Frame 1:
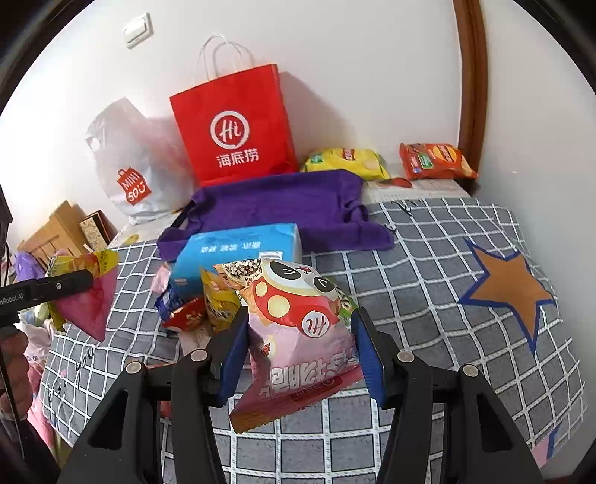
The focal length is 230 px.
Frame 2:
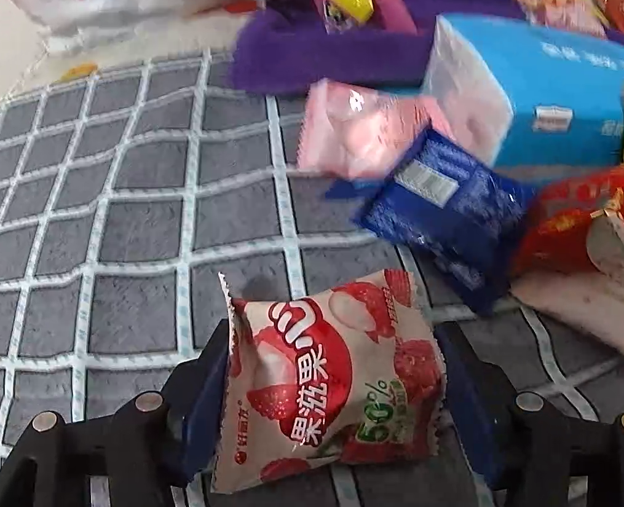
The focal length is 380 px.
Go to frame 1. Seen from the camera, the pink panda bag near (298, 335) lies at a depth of 8.6 centimeters.
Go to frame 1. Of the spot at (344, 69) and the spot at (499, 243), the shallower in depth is the spot at (499, 243).
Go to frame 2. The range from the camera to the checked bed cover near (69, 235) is 15.1 centimeters.
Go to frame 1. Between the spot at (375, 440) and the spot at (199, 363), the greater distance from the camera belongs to the spot at (375, 440).
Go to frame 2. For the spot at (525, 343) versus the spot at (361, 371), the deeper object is the spot at (525, 343).
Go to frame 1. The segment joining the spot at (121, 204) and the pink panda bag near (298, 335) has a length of 62.0 centimeters.
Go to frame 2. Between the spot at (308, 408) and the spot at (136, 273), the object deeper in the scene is the spot at (136, 273).
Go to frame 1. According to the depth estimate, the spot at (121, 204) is 45.4 centimeters from the camera.
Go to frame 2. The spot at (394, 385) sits 9.2 centimeters from the camera.
